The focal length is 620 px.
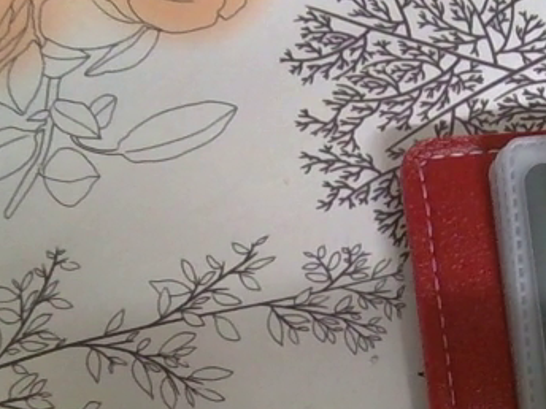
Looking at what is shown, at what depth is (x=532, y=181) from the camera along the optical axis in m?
0.09

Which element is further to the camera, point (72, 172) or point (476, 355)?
point (72, 172)

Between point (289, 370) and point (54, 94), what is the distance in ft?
0.20

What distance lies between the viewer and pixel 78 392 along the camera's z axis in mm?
102

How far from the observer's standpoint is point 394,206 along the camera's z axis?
103mm

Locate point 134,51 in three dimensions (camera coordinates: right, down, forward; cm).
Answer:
(-2.3, -2.6, 11.3)

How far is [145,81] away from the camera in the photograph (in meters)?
0.11

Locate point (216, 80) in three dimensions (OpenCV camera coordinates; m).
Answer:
(-0.009, -0.021, 0.111)

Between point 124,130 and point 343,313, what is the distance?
4.8 cm

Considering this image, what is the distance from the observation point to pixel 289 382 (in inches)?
3.88

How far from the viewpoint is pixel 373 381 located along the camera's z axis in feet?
0.32

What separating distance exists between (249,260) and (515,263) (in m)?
0.04

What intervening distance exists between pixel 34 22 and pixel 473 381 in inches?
3.72

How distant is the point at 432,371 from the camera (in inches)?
3.60

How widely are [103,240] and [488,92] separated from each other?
69mm

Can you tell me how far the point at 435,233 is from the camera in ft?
0.31

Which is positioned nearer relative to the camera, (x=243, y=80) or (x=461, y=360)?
(x=461, y=360)

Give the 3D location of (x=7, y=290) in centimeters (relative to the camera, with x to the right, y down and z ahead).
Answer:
(-4.2, 1.4, 10.6)

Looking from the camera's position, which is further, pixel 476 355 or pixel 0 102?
pixel 0 102

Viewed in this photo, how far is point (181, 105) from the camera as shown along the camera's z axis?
4.34 inches
